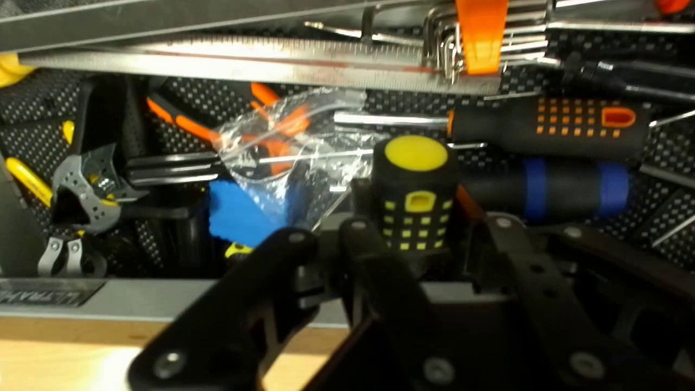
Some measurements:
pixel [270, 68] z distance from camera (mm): 283
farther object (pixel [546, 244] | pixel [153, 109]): pixel [153, 109]
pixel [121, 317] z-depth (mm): 252
